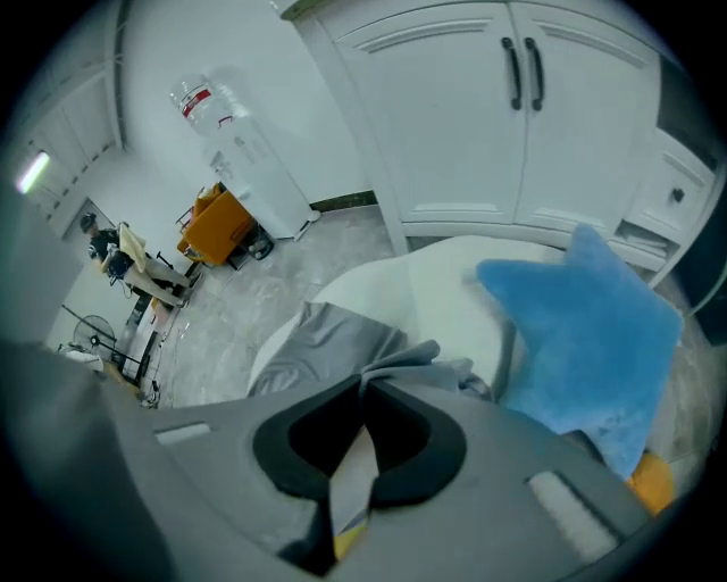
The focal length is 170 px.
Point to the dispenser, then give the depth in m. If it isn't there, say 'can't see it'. (x=267, y=175), 0.867 m
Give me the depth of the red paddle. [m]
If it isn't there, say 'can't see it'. can't see it
